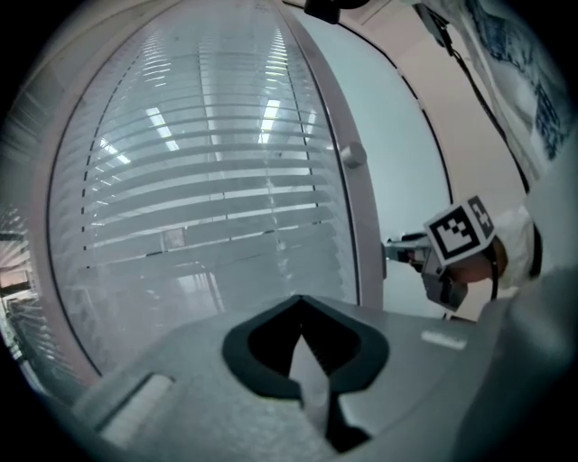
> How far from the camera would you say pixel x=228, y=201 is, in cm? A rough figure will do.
~12cm.
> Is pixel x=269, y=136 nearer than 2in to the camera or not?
No.
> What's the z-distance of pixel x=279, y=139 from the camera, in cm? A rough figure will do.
~14cm.
